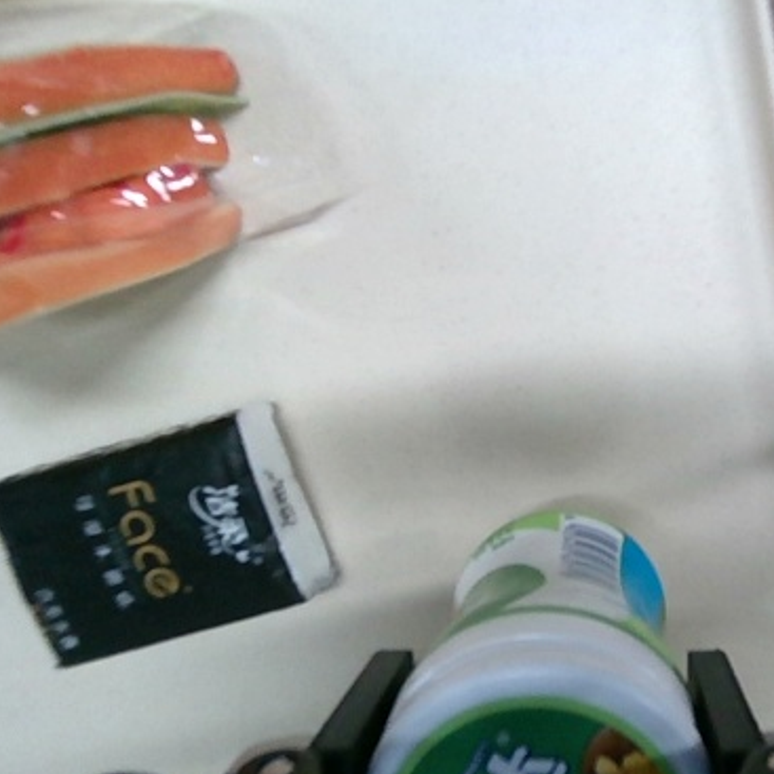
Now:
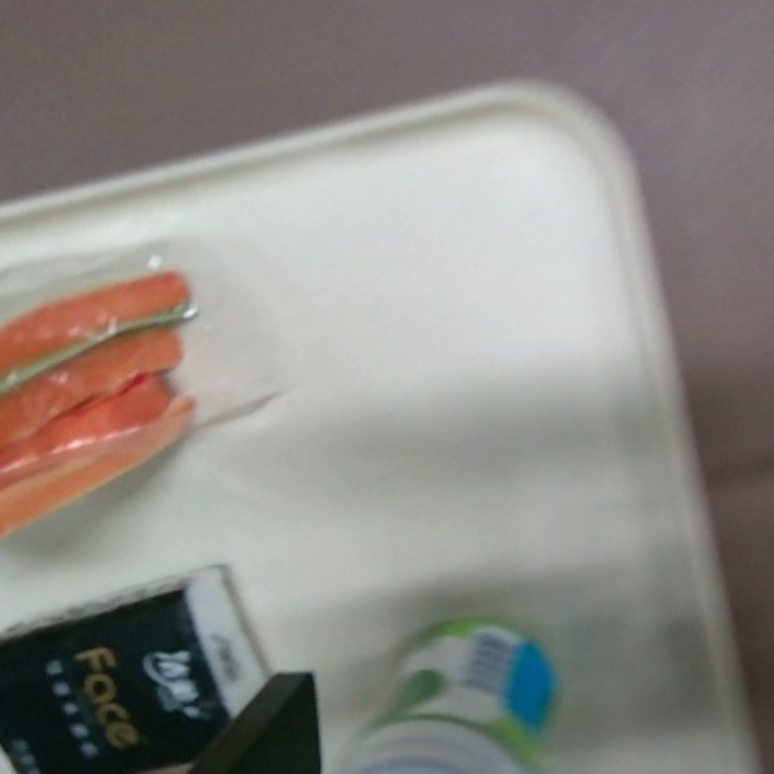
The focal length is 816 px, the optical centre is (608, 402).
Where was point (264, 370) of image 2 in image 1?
[324, 171]
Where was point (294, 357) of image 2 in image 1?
[358, 156]
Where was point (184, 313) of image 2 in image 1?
[232, 98]
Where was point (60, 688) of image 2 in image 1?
[91, 527]
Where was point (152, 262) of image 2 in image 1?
[197, 37]
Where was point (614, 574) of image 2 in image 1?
[718, 413]
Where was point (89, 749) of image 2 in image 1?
[124, 599]
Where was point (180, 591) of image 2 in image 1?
[229, 418]
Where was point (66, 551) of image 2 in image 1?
[92, 385]
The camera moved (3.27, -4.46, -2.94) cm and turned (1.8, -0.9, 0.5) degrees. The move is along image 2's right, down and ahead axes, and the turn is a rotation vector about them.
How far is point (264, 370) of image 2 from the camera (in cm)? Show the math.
Match in image 1: (324, 171)
Lens distortion: small
With the camera's turn undone = (324, 171) rotated by (-1.8, 0.9, -0.5) degrees = (339, 202)
Disparity in y = 202 − 370 = -168 px
Pixels from centre = 202 − 402 = -200 px
Depth = (focal length × move down − pixels from centre × move ahead) ÷ disparity = (816 × (-4.46) − (-200) × (-2.94)) ÷ (-168) = (-3639.36 − 588) ÷ (-168) = -4227.36 ÷ (-168) = 25.2 cm
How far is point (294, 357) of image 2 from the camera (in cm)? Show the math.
Match in image 1: (358, 156)
Lens distortion: small
With the camera's turn undone = (358, 156) rotated by (-1.8, 0.9, -0.5) degrees = (372, 187)
Disparity in y = 187 − 357 = -170 px
Pixels from centre = 187 − 402 = -215 px
Depth = (focal length × move down − pixels from centre × move ahead) ÷ disparity = (816 × (-4.46) − (-215) × (-2.94)) ÷ (-170) = (-3639.36 − 632.1) ÷ (-170) = -4271.46 ÷ (-170) = 25.1 cm
